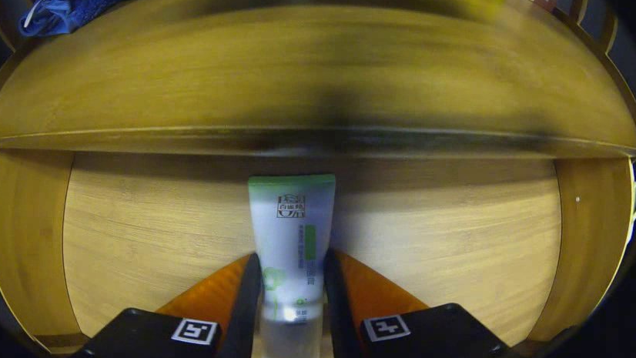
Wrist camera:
wooden countertop position in the image: (300, 65)
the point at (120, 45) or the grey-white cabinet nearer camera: Not in frame.
the squeeze tube/the point at (235, 303) farther from lens: The squeeze tube.
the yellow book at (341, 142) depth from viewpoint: Not in this picture.
open drawer (x, y): (140, 233)
